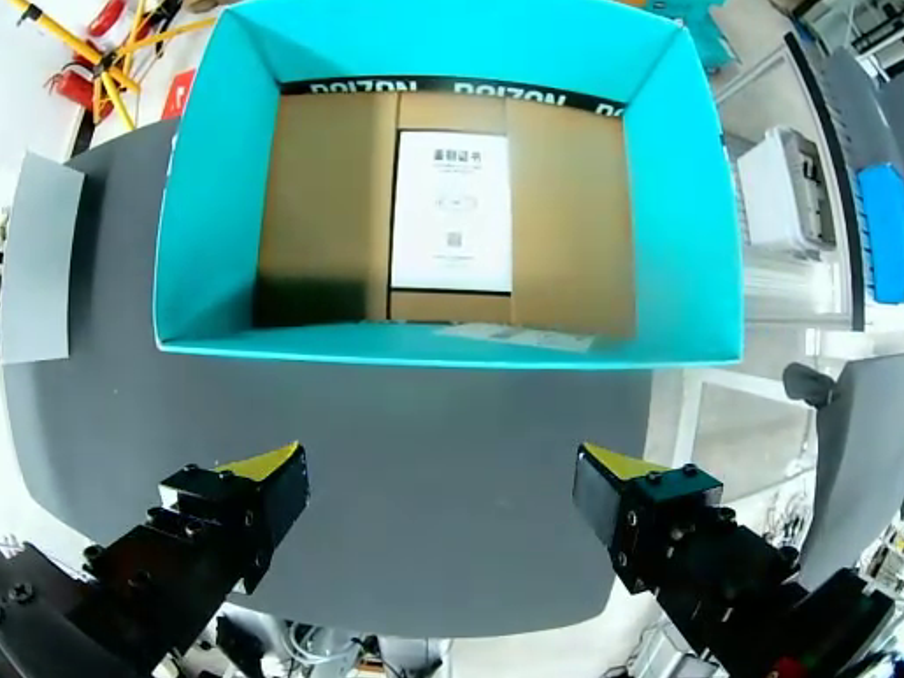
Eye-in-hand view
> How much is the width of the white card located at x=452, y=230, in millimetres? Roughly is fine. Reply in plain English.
111 mm
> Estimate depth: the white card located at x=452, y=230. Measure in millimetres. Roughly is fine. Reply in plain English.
I'd estimate 346 mm.
